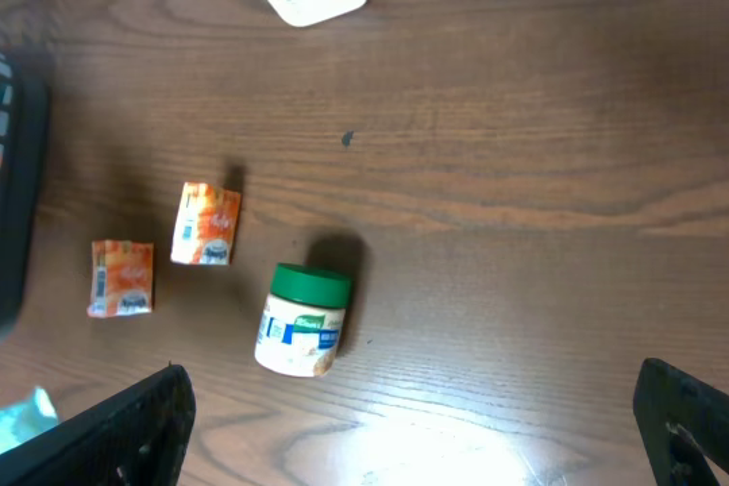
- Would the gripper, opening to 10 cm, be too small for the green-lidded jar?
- no
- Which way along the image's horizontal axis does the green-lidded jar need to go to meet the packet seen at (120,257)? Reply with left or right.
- left
